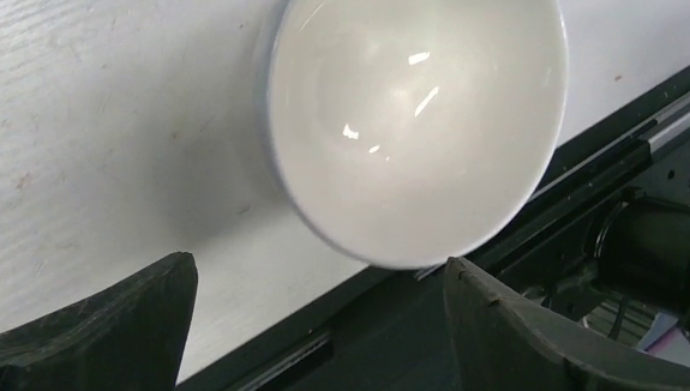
depth check: the white bowl near (419, 91) beyond the surface at (115, 203)? Reply YES or NO.
YES.

Is the surface at (459, 10) nearer than 0.1 m to the camera or not? Reply YES or NO.
NO.

Need the camera-distance difference: the surface at (606, 136) minus the surface at (204, 389). [m] Digits only.
0.076

Based on this photo, what's the distance between the white bowl near (419, 91) and the surface at (221, 67)? [m] Digits only.
0.089

Tell me the distance from the viewpoint to the surface at (221, 259). [m] Digits only.
0.220

Am I right that the surface at (221, 67) is closer to the camera than the surface at (347, 174), or not? Reply YES or NO.
YES.

Using depth, how far is the surface at (221, 259) from the surface at (459, 10)? [m] Digits only.
0.139

